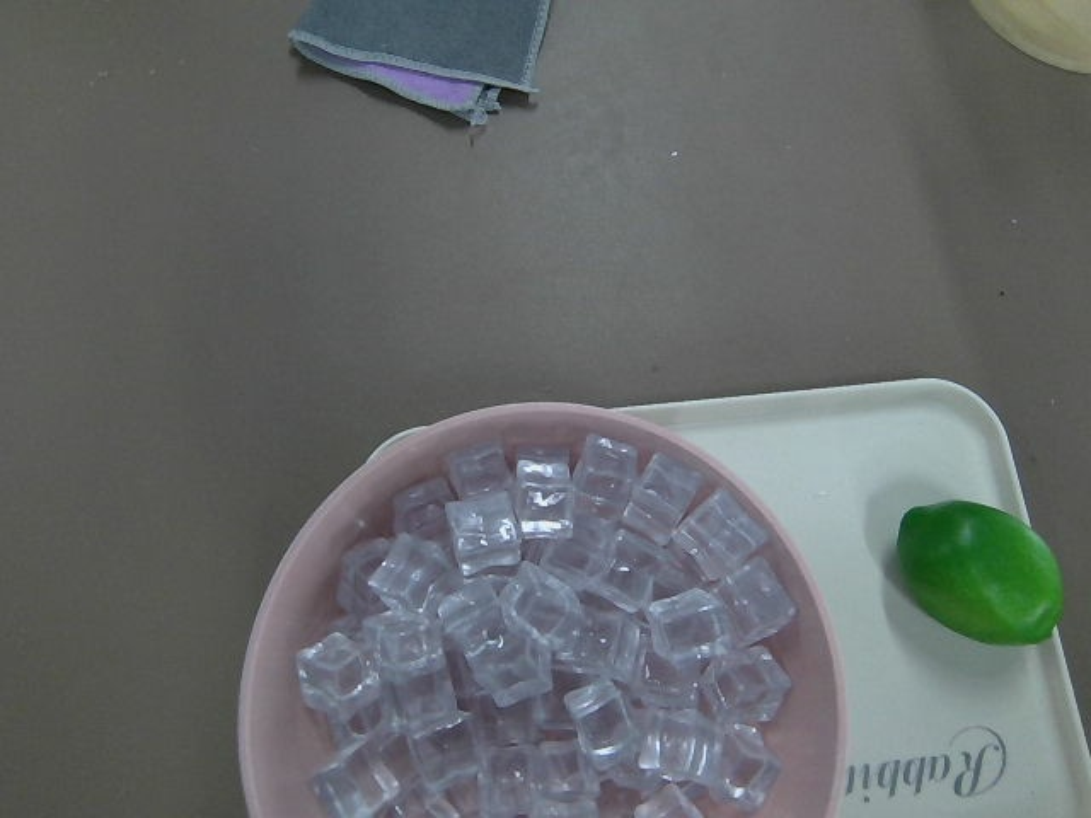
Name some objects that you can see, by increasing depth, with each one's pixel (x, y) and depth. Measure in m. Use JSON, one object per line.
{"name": "pink bowl", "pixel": [283, 743], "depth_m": 0.277}
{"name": "clear ice cube", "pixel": [757, 604], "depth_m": 0.283}
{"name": "clear ice cube", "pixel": [718, 535], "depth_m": 0.285}
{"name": "clear ice cube", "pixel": [338, 675], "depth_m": 0.288}
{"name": "clear ice cube", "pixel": [486, 532], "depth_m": 0.288}
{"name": "clear ice cube", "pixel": [692, 624], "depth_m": 0.290}
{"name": "clear ice cube", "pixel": [665, 489], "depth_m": 0.291}
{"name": "clear ice cube", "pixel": [542, 491], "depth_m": 0.291}
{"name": "clear ice cube", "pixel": [606, 730], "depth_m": 0.292}
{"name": "clear ice cube", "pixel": [749, 685], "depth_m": 0.292}
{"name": "clear ice cube", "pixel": [534, 604], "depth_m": 0.293}
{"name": "clear ice cube", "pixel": [415, 571], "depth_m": 0.294}
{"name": "clear ice cube", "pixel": [604, 478], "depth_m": 0.296}
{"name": "clear ice cube", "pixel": [628, 583], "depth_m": 0.297}
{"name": "clear ice cube", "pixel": [473, 471], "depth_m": 0.298}
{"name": "clear ice cube", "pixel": [355, 595], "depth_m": 0.302}
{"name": "clear ice cube", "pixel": [420, 508], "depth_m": 0.305}
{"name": "white tray", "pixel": [943, 723], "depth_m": 0.347}
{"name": "gray cloth", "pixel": [456, 57], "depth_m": 0.432}

